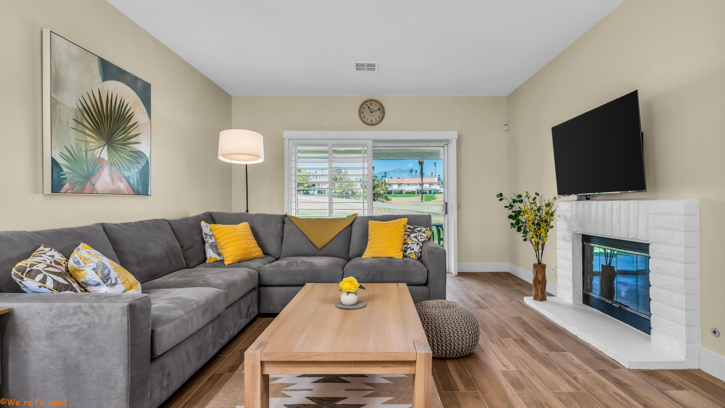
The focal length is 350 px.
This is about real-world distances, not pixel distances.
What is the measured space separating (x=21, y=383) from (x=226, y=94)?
426 cm

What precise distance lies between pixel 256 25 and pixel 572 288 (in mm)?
3774

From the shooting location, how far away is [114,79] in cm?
277

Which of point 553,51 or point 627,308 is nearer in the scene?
point 627,308

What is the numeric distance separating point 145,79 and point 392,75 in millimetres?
2631

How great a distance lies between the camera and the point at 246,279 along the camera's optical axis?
9.19 ft

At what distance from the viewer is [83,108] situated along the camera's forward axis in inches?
97.3

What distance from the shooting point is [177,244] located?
2.99 m

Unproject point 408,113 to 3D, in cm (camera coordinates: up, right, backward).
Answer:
(132, 66, -515)

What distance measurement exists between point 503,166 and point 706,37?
10.2 feet

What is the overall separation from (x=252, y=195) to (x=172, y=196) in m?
1.58

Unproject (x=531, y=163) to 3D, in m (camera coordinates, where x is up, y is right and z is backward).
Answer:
(0.50, 2.09, -4.37)

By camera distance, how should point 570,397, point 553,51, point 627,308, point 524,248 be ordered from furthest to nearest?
1. point 524,248
2. point 553,51
3. point 627,308
4. point 570,397

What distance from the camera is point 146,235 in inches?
105

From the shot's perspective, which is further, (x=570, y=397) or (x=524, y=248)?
(x=524, y=248)

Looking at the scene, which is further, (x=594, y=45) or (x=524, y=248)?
(x=524, y=248)

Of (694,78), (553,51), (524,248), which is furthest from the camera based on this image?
(524,248)

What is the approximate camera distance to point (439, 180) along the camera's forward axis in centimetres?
553

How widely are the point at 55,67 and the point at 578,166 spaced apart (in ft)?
13.2

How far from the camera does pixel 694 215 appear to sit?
2.16 m

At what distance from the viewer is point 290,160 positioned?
16.8 ft

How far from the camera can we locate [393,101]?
5.13 m

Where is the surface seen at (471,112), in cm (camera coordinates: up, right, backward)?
(134, 160, -517)
